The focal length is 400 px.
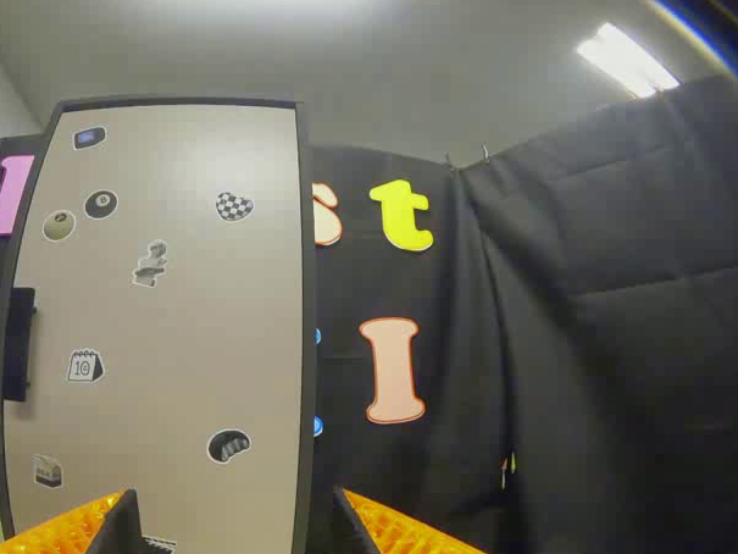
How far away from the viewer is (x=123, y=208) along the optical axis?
0.40 m

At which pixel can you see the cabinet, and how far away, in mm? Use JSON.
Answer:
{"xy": [168, 363], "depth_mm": 362}

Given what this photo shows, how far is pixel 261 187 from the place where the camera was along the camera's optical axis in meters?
0.46

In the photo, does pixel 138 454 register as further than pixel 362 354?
No

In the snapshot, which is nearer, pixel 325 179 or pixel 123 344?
pixel 123 344

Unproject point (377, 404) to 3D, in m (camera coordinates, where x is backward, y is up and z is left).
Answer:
(-0.986, -0.374, -0.036)

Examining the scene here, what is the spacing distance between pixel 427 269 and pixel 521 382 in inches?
17.53

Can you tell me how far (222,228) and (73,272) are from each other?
0.19 meters

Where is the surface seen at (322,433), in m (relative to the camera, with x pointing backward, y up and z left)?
(-0.965, -0.473, 0.106)

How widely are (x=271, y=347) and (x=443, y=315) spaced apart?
2.526 feet

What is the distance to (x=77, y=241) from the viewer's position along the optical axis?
0.36 metres

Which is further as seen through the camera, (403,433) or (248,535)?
(403,433)

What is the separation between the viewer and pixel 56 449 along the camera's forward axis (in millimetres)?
284

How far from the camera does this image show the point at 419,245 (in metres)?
1.14

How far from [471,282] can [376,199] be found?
1.254 ft

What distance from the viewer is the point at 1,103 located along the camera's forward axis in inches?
57.88

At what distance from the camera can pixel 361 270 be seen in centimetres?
107.8

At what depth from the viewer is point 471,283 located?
106.5 centimetres
